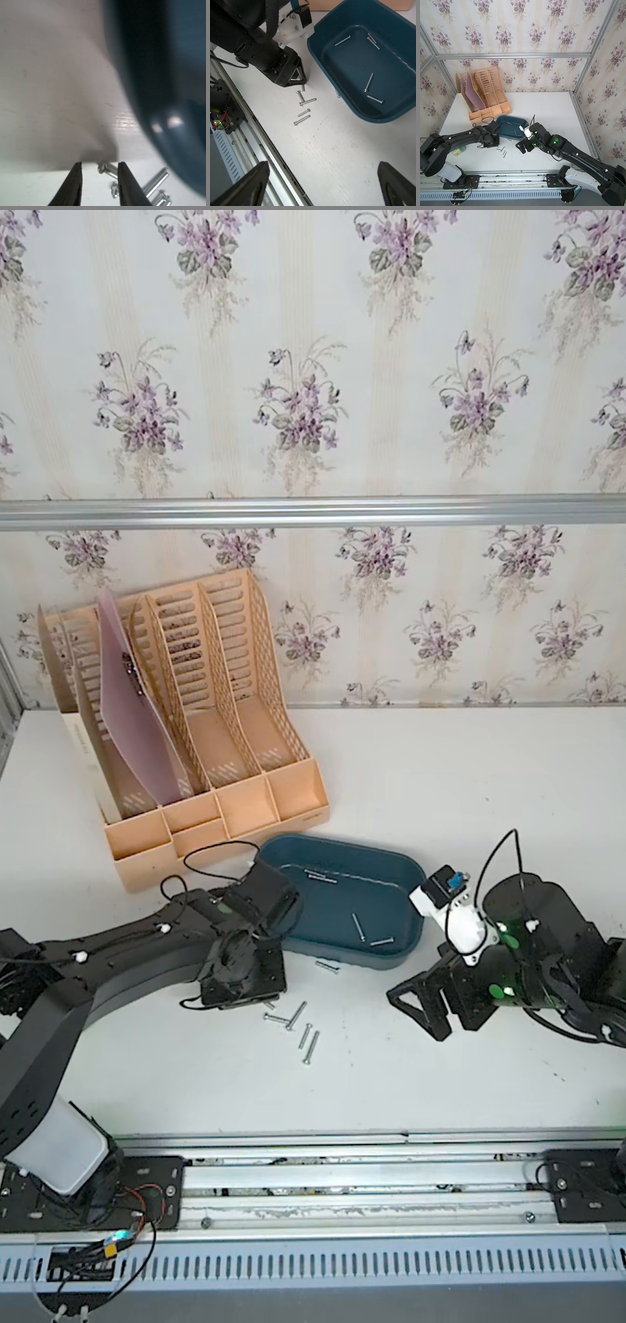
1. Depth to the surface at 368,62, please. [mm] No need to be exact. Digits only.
263
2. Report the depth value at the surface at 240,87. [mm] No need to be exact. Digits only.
401
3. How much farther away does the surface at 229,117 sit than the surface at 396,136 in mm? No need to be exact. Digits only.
154
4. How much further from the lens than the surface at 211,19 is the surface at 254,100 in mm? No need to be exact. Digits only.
221
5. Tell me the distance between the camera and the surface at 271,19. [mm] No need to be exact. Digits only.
149
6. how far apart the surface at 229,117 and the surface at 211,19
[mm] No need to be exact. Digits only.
288
